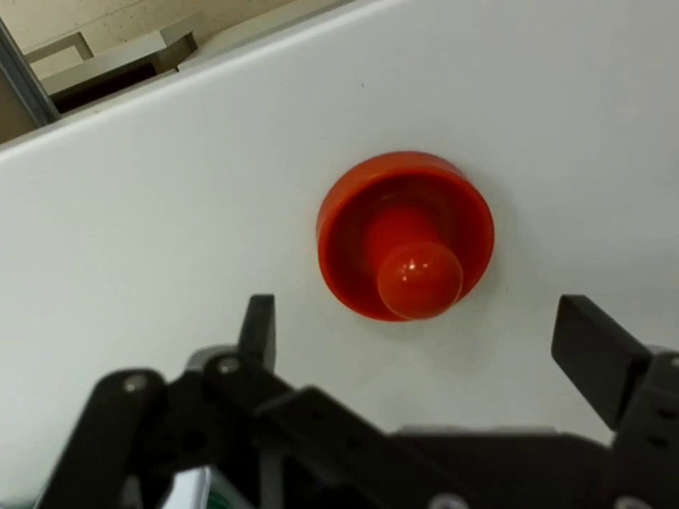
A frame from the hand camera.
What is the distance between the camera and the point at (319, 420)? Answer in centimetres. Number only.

8.9

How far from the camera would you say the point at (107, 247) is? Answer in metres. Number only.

0.221

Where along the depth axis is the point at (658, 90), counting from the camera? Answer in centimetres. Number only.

21.6

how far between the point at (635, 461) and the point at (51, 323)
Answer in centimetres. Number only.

23.8

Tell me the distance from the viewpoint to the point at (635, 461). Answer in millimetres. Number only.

80

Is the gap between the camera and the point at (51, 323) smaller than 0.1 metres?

nope

